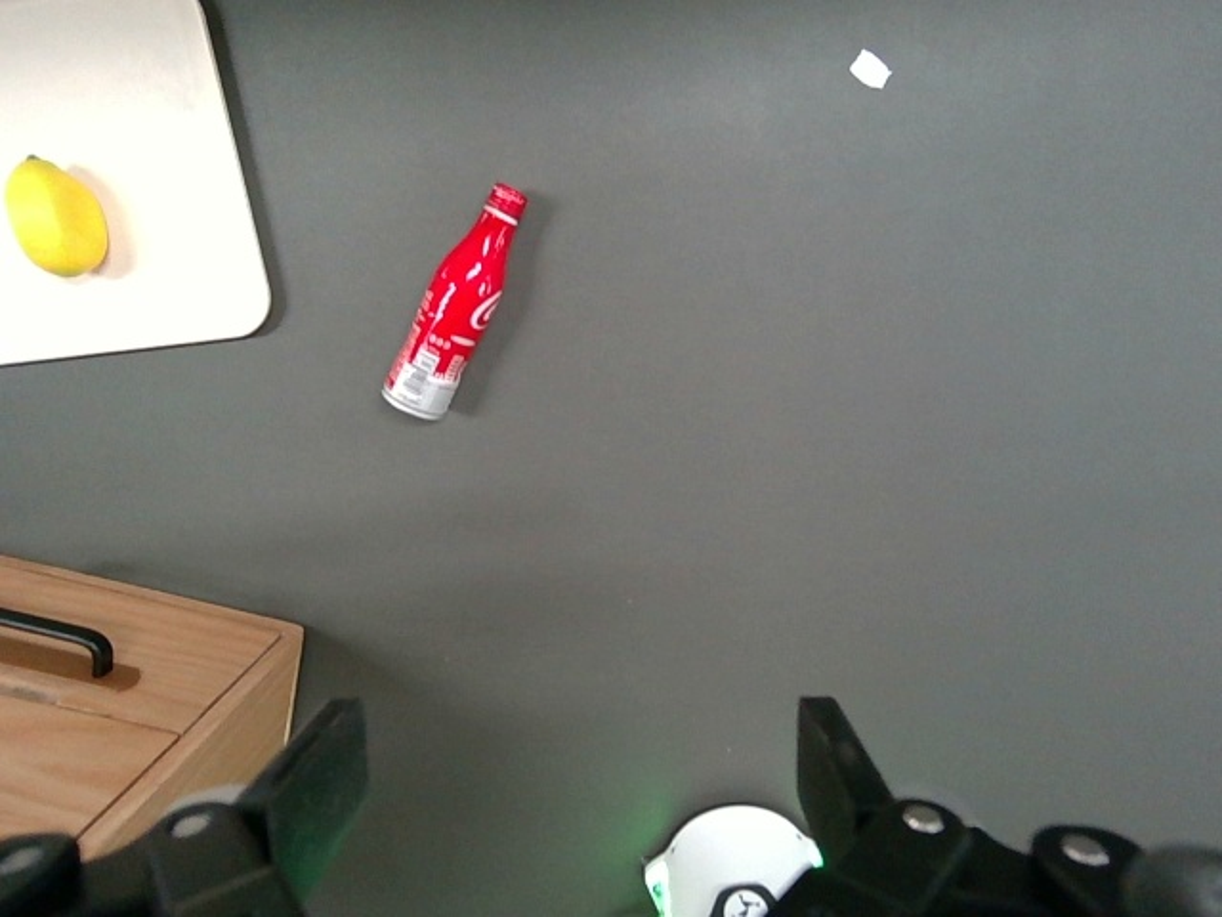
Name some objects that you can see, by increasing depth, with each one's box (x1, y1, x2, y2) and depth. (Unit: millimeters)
wooden drawer box: [0, 556, 304, 858]; 531 mm
yellow lemon: [4, 157, 109, 277]; 536 mm
white paper scrap: [850, 50, 892, 90]; 550 mm
red bottle: [384, 183, 527, 420]; 551 mm
white tray: [0, 0, 269, 365]; 557 mm

